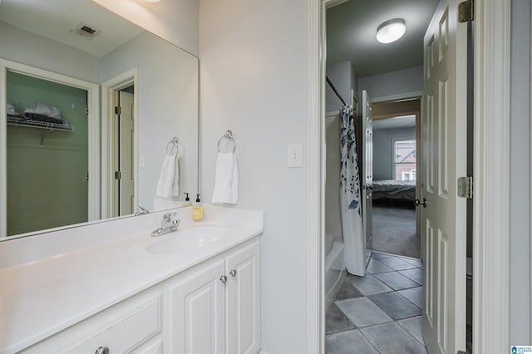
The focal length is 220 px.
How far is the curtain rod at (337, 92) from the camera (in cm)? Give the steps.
Edges: (325, 76), (344, 105)
Actual size ~ 39.5 cm
Size in pixels = sqrt((344 - 325)**2 + (105 - 76)**2) = 35 px
Depth = focal length * actual size / size in pixels = 220 * 39.5 / 35 = 248.3 cm
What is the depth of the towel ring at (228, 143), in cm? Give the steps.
Edges: (227, 130), (227, 152)
Actual size ~ 14.7 cm
Size in pixels = 152 - 130 = 22 px
Depth = focal length * actual size / size in pixels = 220 * 14.7 / 22 = 147.0 cm
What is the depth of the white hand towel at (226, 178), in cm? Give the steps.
Edges: (227, 152), (225, 204)
Actual size ~ 33.1 cm
Size in pixels = sqrt((227 - 225)**2 + (204 - 152)**2) = 52 px
Depth = focal length * actual size / size in pixels = 220 * 33.1 / 52 = 140.0 cm
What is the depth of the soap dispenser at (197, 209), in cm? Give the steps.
Edges: (198, 193), (198, 221)
Actual size ~ 19.1 cm
Size in pixels = 221 - 193 = 28 px
Depth = focal length * actual size / size in pixels = 220 * 19.1 / 28 = 150.1 cm
